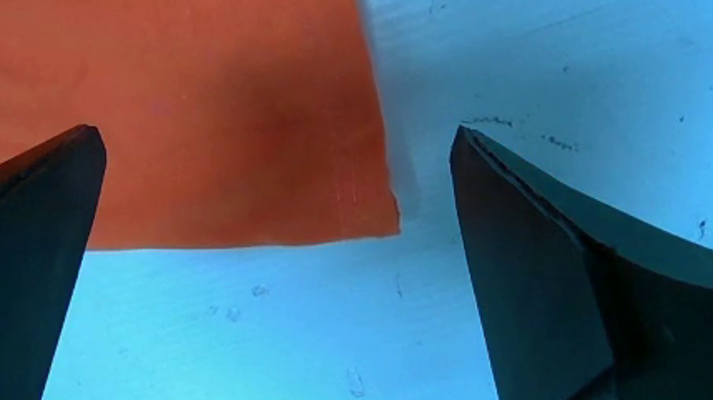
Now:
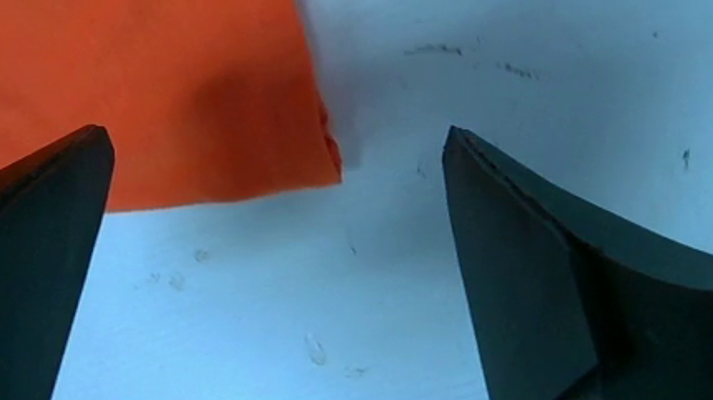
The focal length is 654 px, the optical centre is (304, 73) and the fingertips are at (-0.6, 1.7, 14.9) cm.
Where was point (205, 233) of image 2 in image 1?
[266, 272]
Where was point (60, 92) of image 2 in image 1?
[146, 136]
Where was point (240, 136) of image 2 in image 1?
[309, 185]
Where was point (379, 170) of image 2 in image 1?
[434, 223]
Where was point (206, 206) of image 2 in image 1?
[272, 249]
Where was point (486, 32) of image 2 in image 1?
[534, 107]
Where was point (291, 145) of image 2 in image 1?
[355, 195]
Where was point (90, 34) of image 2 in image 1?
[181, 86]
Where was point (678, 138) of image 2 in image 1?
[696, 210]
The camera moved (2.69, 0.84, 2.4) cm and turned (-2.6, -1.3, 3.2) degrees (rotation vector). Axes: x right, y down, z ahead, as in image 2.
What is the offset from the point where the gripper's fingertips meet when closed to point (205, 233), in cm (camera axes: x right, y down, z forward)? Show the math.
Match in image 1: (266, 272)
Lens distortion: small
With the camera's turn undone = (266, 272) rotated by (2.6, 1.3, -3.2) degrees = (291, 241)
Parallax in x = 291 - 205 = 86 px
Pixels from centre = 291 - 304 = -13 px
Depth = (focal length * move right - pixels from centre * move ahead) / parallax = (654 * 2.69 - (-13) * 2.4) / 86 = (1759.26 - (-31.2)) / 86 = 1790.46 / 86 = 20.8 cm
Right of the camera = (x - centre x) * depth / focal length = (205 - 304) * 20.8 / 654 = -3.1 cm
Down from the camera = (y - centre y) * depth / focal length = (233 - 73) * 20.8 / 654 = 5.1 cm
From the fingertips = (right, down, depth) - fingertips = (-3.1, 5.1, 20.8) - (-0.6, 1.7, 14.9) = (-2.5, 3.4, 5.9) cm
Would closing now pinch that exact spot? no
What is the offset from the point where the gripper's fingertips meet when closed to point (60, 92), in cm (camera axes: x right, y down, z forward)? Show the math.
Match in image 1: (146, 136)
Lens distortion: small
With the camera's turn undone = (146, 136) rotated by (2.6, 1.3, -3.2) degrees = (165, 114)
Parallax in x = 165 - 60 = 105 px
Pixels from centre = 165 - 304 = -139 px
Depth = (focal length * move right - pixels from centre * move ahead) / parallax = (654 * 2.69 - (-139) * 2.4) / 105 = (1759.26 - (-333.6)) / 105 = 2092.86 / 105 = 19.9 cm
Right of the camera = (x - centre x) * depth / focal length = (60 - 304) * 19.9 / 654 = -7.4 cm
Down from the camera = (y - centre y) * depth / focal length = (92 - 73) * 19.9 / 654 = 0.6 cm
From the fingertips = (right, down, depth) - fingertips = (-7.4, 0.6, 19.9) - (-0.6, 1.7, 14.9) = (-6.8, -1.1, 5.0) cm
Would closing now pinch that exact spot? no
